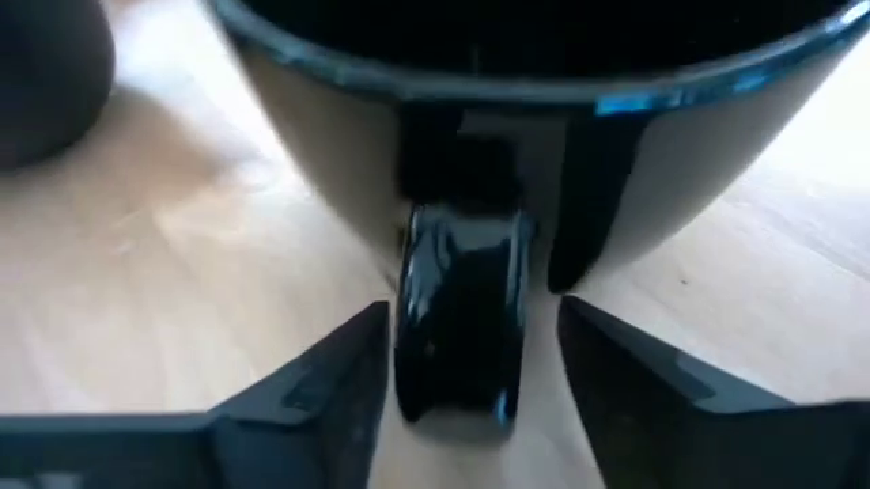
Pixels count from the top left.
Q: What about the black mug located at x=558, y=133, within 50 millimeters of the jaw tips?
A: no
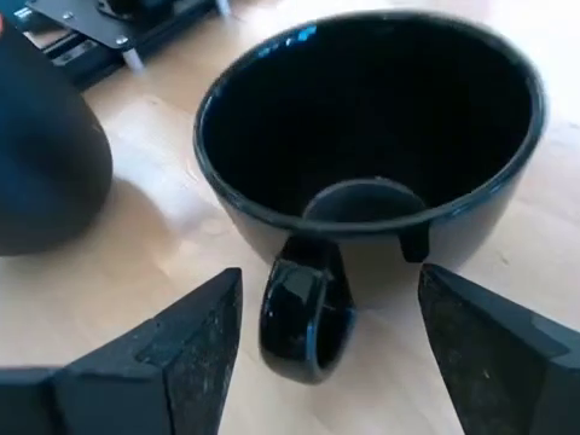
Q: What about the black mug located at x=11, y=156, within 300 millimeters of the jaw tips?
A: yes
